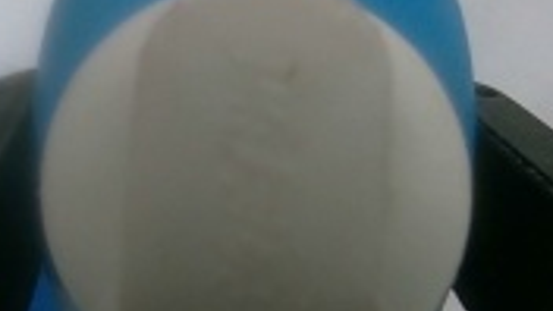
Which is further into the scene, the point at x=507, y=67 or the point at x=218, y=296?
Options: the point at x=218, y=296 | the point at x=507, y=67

the point at x=507, y=67

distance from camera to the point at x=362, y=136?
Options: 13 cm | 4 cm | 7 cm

7 cm

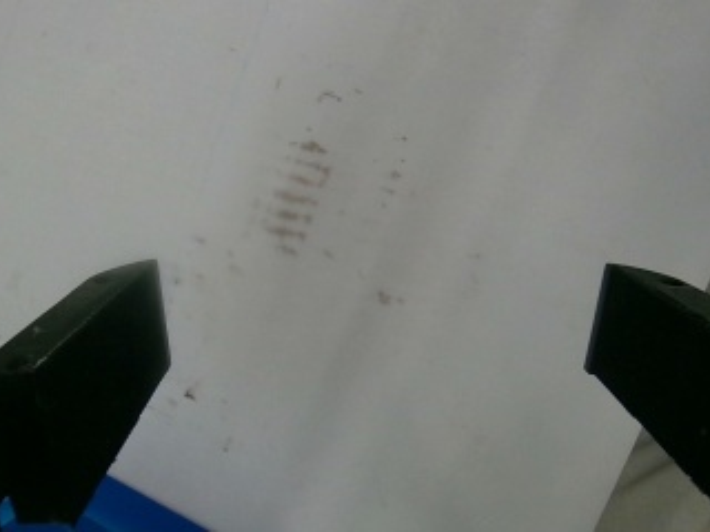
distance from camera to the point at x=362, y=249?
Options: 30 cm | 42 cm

30 cm

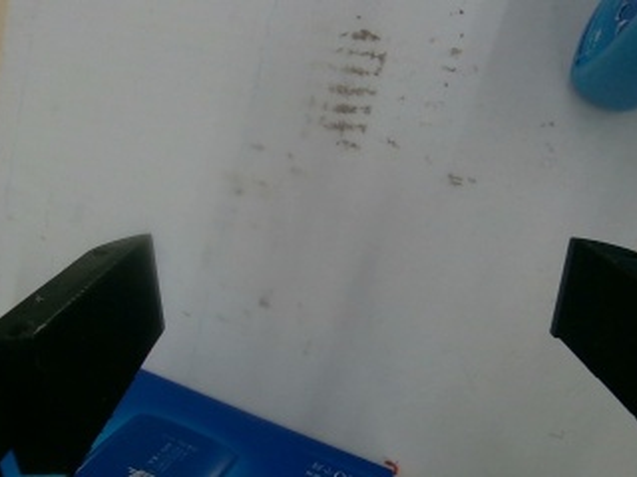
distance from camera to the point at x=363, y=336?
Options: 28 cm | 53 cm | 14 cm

28 cm

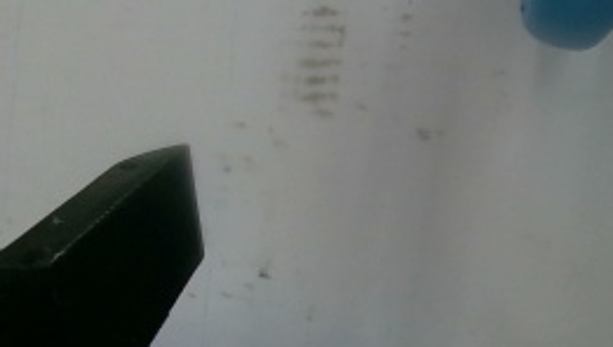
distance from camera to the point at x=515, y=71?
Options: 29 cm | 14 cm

29 cm

